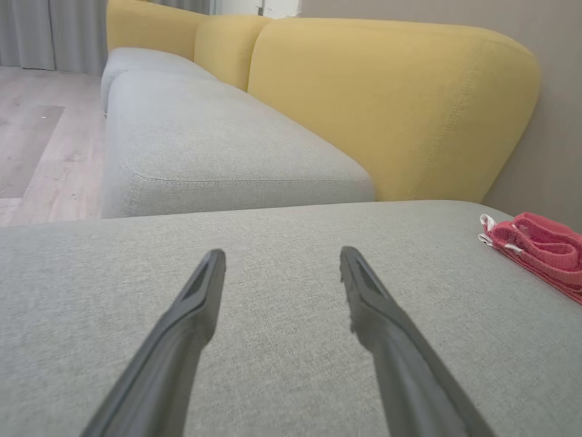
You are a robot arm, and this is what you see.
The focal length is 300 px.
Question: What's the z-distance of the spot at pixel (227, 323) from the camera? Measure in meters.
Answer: I'd say 0.191 m.

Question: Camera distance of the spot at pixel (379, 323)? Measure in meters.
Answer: 0.075 m from the camera.

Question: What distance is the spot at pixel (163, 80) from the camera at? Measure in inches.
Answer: That's 42.4 in.

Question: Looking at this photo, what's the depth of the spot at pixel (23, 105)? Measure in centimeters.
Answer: Around 165.9 cm.

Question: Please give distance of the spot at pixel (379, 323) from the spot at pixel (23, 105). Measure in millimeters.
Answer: It comes to 2351 mm.

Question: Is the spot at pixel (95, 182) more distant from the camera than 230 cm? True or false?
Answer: false

